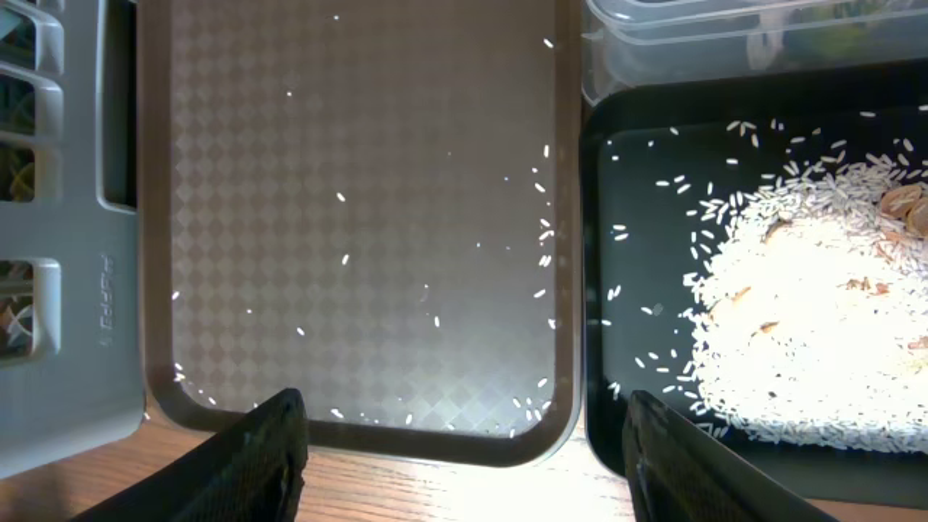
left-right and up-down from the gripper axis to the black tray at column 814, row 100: 6.8 in right, 1.9 in up
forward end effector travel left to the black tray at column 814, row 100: 6.6 in
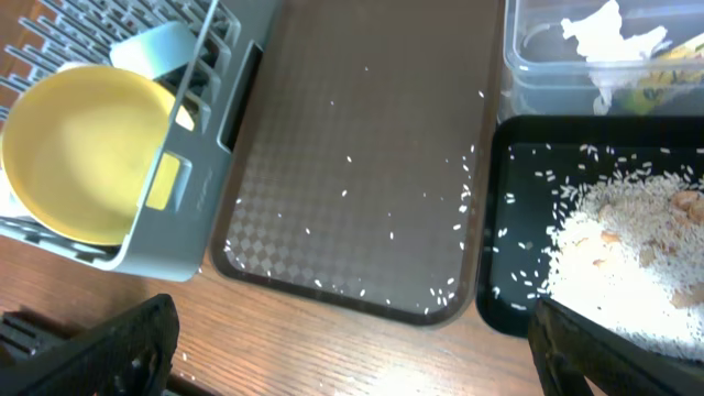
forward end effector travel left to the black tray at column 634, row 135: 8.9 in
